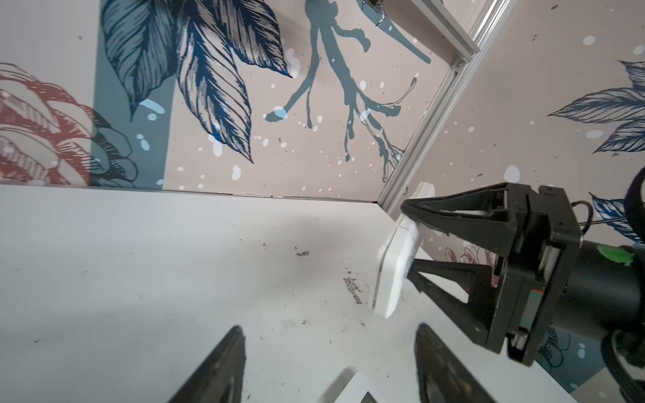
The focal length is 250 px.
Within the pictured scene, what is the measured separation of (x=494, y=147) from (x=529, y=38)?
0.714ft

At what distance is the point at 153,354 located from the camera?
0.728 feet

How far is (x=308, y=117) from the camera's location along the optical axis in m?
0.501

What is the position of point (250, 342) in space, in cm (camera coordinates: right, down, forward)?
(-7.3, 13.3, 26.7)

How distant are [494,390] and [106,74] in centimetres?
63.6

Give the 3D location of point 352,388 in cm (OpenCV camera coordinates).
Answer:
(2.9, 16.9, 25.5)

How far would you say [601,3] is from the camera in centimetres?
42.9

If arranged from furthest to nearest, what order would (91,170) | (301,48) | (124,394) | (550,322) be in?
(301,48) → (91,170) → (124,394) → (550,322)

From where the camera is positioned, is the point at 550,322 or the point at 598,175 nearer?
the point at 550,322

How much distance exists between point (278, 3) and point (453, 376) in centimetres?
44.9

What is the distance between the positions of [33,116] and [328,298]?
1.360 feet

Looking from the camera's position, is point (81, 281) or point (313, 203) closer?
point (81, 281)

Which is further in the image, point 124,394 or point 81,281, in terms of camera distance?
point 81,281

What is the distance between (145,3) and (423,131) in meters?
0.613

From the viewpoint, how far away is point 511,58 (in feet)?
1.762

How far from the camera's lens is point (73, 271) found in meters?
0.249

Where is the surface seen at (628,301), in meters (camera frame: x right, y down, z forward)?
(0.163, 0.049, 0.134)

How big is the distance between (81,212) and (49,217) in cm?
2.6

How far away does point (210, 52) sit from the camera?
361 mm

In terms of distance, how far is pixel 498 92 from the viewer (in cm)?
55.5

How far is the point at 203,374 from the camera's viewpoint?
2.86 inches

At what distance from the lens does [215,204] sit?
0.417m

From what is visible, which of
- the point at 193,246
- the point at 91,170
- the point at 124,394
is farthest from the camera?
the point at 91,170
